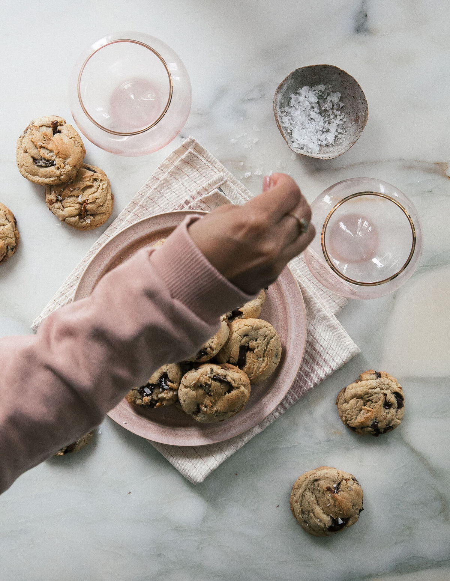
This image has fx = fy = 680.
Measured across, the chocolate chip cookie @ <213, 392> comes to 0.067 m.
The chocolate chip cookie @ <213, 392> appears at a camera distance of 0.621 m.
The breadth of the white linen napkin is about 0.277 m.
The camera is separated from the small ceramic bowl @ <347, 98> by 0.681 m.
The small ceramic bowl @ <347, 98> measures 0.092 m across.
